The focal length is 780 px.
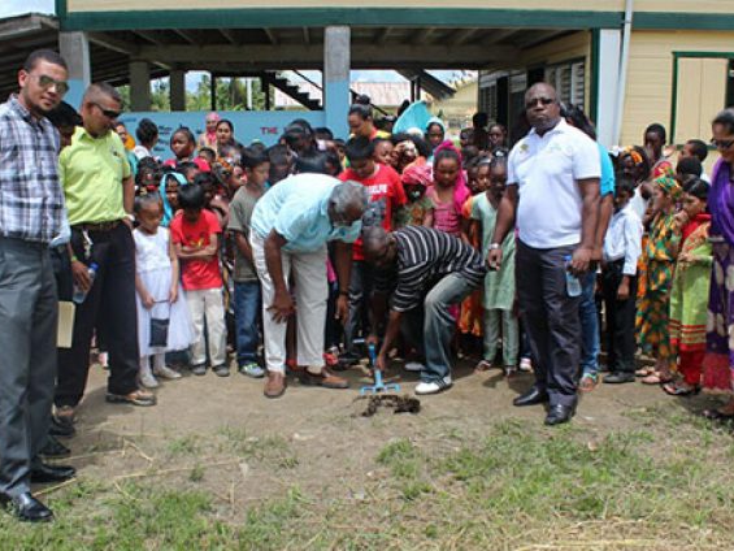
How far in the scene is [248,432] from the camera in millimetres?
4418

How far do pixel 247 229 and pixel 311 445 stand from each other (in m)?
1.75

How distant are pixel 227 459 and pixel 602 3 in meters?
9.45

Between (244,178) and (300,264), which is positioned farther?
(244,178)

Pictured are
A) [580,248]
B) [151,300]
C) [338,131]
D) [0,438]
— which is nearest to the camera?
[0,438]

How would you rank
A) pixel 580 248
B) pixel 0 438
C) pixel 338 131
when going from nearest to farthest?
pixel 0 438 < pixel 580 248 < pixel 338 131

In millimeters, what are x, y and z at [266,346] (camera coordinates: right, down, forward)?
(-659, 466, 5121)

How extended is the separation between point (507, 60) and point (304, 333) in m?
11.3

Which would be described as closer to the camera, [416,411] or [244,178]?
[416,411]

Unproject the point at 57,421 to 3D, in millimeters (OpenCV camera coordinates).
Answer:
(-1706, 807, 4287)

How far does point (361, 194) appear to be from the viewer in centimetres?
449

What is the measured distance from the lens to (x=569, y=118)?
495cm

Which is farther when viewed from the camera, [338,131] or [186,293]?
[338,131]

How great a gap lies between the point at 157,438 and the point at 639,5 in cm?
977

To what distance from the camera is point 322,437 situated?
4.33 m

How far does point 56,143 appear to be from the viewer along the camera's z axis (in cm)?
357

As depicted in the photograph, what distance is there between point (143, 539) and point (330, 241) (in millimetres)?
2502

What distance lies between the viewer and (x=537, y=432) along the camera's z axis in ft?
14.4

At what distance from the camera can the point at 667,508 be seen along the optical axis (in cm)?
342

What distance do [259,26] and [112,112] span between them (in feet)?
22.5

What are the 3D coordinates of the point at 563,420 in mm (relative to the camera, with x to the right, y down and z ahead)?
(1132, 836, 4503)

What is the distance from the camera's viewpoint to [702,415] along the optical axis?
4.63 metres

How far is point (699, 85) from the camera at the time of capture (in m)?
11.6
